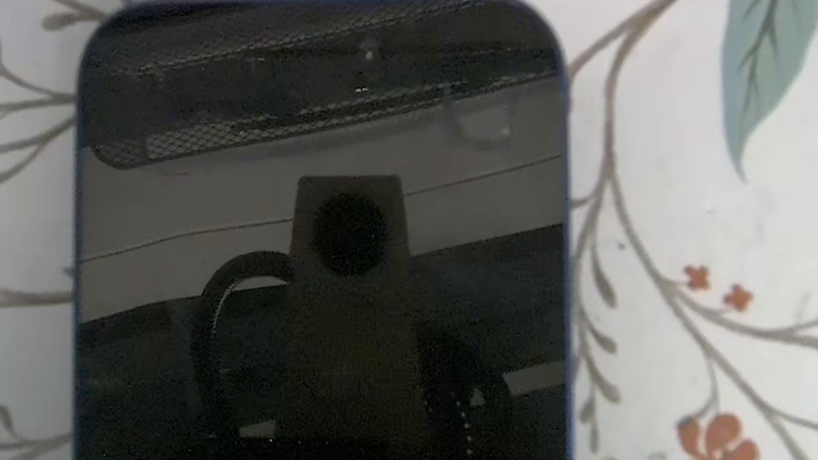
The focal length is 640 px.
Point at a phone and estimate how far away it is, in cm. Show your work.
Pixel: (326, 433)
Endpoints: (75, 387), (566, 387)
Size in pixels = 566 - 75 = 491 px
Actual size: about 6.6 cm
Depth = focal length * actual size / size in pixels = 640 * 6.6 / 491 = 8.6 cm
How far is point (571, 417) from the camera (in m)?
0.086
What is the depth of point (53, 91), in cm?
10.3
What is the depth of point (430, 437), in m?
0.086
